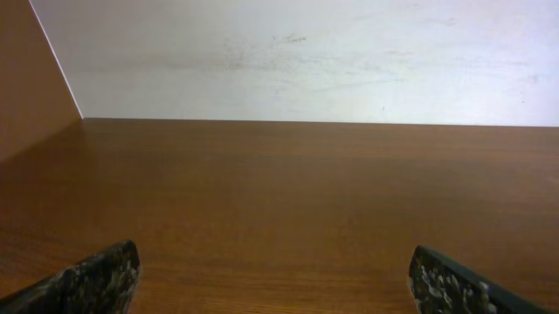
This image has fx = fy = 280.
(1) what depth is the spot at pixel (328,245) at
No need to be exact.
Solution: The z-distance from the camera to the spot at pixel (328,245) is 33 cm.
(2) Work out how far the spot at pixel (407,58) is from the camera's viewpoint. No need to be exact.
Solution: The spot at pixel (407,58) has a depth from the camera of 55 cm.
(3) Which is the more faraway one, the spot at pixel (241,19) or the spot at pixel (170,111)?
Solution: Comparing the spot at pixel (170,111) and the spot at pixel (241,19), the more distant object is the spot at pixel (170,111).
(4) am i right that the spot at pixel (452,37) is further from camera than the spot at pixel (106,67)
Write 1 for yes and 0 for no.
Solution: 0
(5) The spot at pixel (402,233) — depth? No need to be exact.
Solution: Seen from the camera, the spot at pixel (402,233) lies at a depth of 34 cm.
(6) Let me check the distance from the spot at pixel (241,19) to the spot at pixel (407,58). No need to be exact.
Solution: Straight-line distance, the spot at pixel (241,19) to the spot at pixel (407,58): 33 cm.
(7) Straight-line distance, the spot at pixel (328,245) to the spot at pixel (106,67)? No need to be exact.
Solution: The actual distance between the spot at pixel (328,245) and the spot at pixel (106,67) is close to 61 cm.
